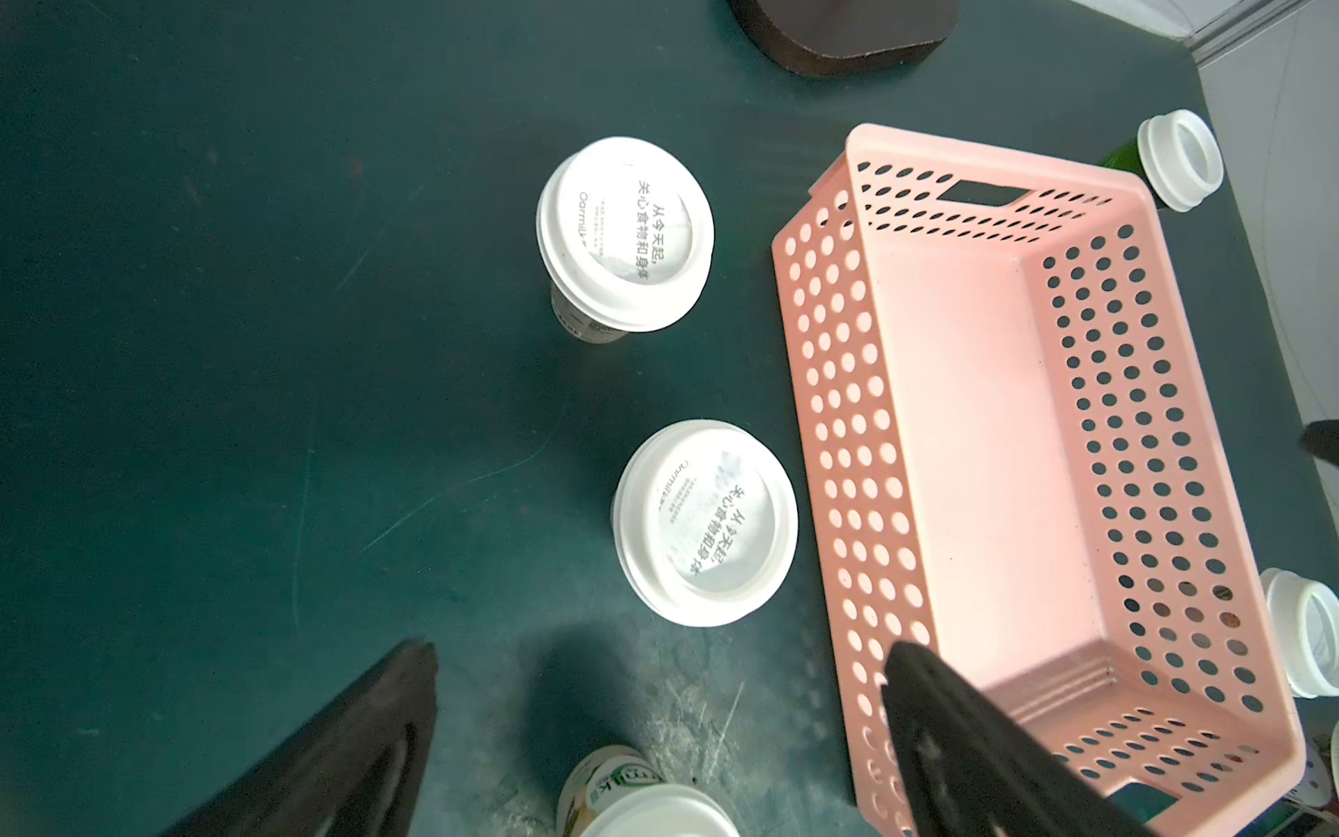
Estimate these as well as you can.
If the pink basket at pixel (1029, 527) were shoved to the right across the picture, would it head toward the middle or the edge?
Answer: the edge
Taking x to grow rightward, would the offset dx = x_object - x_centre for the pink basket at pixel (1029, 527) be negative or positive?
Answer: positive
